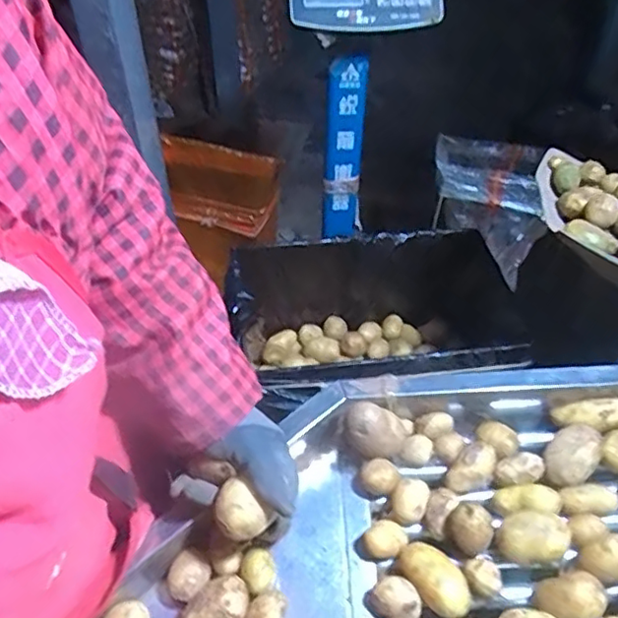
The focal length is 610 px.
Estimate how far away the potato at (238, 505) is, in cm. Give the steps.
Edge pixels: (221, 485), (256, 537)
Actual span ~ 5.2 cm
Span in the image = sqrt((256 - 221)**2 + (537 - 485)**2) = 63 px
Depth = focal length * actual span / span in the image = 610 * 5.2 / 63 = 50.3 cm
